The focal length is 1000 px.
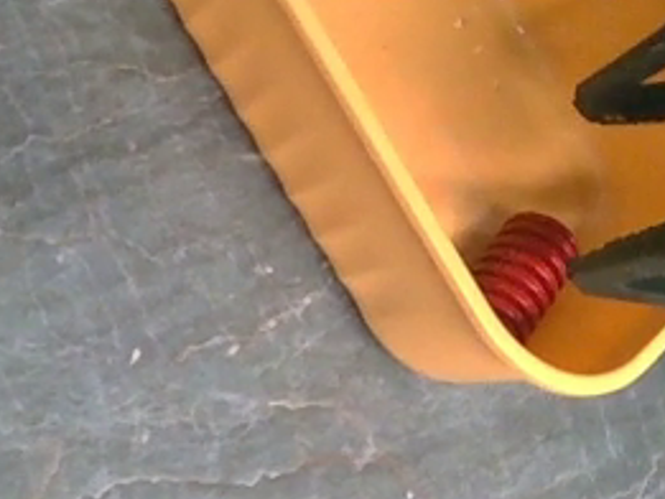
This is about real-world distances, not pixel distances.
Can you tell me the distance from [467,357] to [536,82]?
150 mm

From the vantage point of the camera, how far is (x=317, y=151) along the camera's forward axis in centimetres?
29.8

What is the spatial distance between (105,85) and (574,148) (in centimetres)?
19.9

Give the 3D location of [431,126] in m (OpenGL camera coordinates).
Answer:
(0.036, 0.045, -0.372)

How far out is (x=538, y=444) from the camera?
36.8cm

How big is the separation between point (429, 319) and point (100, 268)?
0.323ft

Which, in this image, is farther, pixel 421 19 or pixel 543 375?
pixel 421 19

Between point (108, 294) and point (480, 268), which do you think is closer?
point (108, 294)

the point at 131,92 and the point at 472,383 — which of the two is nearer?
the point at 131,92

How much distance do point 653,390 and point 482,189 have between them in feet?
0.376

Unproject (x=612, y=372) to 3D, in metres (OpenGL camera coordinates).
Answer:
(0.085, -0.038, -0.308)

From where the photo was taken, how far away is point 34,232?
0.913 feet

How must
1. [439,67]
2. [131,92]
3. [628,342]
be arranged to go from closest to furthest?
[131,92], [628,342], [439,67]

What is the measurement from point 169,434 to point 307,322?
6.2cm

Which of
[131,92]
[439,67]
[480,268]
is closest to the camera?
[131,92]

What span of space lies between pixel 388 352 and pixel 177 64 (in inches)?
4.63

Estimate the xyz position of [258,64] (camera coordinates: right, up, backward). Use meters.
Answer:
(-0.022, 0.054, -0.296)

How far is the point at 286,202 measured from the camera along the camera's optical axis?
1.080 ft

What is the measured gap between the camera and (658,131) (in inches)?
15.59

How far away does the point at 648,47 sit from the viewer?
0.328m

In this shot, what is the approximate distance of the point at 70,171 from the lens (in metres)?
0.289

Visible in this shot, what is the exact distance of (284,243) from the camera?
0.326 meters

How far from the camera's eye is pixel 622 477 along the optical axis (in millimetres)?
389
